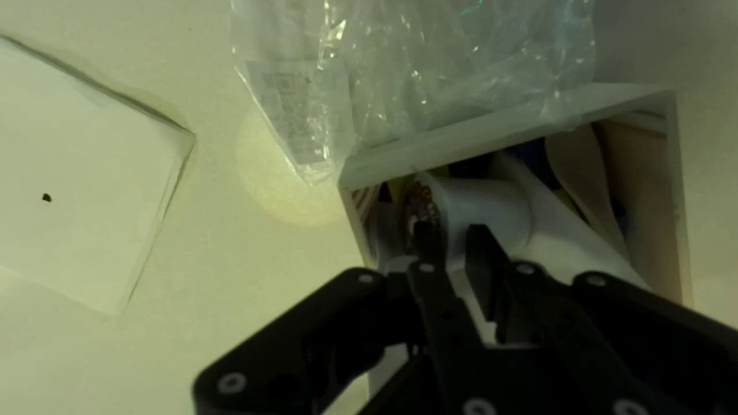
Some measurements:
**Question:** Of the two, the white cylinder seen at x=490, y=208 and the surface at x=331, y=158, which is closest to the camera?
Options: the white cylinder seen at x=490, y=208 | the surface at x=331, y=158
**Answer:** the white cylinder seen at x=490, y=208

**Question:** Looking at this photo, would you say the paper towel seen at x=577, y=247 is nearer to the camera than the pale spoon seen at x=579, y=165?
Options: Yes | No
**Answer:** Yes

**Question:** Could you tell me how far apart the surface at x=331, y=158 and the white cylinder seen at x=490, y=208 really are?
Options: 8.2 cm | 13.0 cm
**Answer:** 8.2 cm

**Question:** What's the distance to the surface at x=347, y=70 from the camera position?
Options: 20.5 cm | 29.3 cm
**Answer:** 20.5 cm

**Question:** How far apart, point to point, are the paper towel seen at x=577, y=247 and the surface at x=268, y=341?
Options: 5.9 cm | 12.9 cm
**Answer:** 12.9 cm

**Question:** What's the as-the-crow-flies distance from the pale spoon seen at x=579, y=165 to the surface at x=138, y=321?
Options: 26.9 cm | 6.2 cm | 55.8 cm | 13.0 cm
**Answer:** 26.9 cm

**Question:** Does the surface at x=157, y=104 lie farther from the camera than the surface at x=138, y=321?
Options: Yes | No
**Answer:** No

